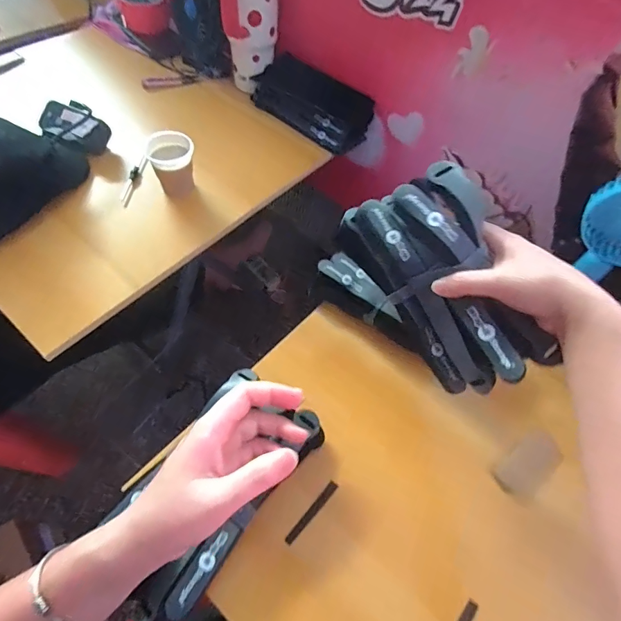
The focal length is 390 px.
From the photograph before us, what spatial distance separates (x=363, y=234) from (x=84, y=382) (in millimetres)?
944

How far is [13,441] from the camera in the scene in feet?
3.06

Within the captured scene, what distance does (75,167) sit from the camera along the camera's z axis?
21.91 inches

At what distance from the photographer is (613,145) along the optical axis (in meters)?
0.48

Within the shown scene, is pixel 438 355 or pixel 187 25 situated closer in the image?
pixel 438 355

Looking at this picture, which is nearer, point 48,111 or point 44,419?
point 48,111

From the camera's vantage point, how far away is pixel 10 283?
0.54 meters

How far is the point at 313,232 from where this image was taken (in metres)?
1.13

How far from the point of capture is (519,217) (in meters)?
0.62

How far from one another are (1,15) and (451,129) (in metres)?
1.23

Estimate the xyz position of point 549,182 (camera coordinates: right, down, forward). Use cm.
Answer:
(34.1, -18.3, 55.8)

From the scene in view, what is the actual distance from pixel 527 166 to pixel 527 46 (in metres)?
0.15

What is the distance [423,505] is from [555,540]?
0.16m

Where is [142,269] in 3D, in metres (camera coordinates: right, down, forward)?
(-0.274, -0.066, 0.637)

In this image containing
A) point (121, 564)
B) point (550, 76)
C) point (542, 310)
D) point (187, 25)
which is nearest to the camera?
point (121, 564)

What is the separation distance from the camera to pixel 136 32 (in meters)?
0.85

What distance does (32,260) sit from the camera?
1.794ft

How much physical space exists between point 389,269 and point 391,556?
39.6 cm

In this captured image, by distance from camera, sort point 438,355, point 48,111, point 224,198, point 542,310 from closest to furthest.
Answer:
point 542,310 → point 438,355 → point 48,111 → point 224,198

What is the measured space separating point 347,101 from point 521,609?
0.74 meters

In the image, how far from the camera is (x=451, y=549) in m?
0.49

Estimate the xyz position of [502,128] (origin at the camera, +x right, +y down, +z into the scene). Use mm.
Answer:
(278, -263, 565)

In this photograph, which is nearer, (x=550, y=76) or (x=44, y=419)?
(x=550, y=76)
